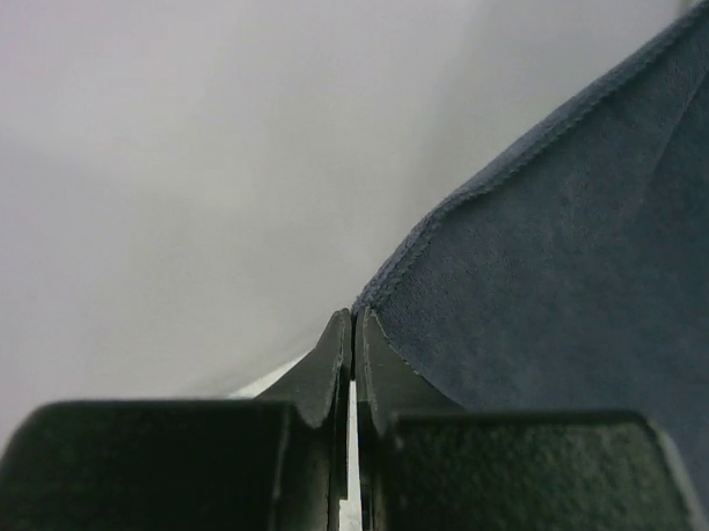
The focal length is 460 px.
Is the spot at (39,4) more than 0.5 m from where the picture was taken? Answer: no
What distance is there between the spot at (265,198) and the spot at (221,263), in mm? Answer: Just about 106 mm.
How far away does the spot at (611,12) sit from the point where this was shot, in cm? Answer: The depth is 61.4 cm.
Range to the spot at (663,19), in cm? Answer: 66.5 cm.
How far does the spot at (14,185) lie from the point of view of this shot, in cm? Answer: The camera is 43.0 cm from the spot at (14,185).
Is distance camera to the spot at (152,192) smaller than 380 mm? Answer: no
